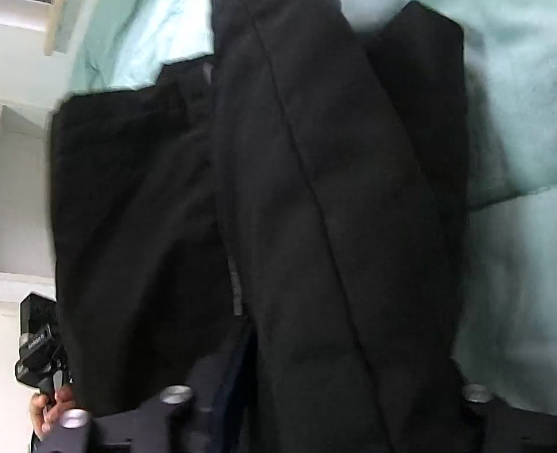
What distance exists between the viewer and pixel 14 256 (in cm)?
95.3

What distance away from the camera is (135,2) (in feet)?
1.666

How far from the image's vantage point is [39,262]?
3.247 ft

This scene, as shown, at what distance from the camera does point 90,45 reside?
2.118 feet

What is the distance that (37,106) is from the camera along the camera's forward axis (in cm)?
91.6

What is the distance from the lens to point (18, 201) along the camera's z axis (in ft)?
3.321

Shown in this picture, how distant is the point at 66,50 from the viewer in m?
0.708
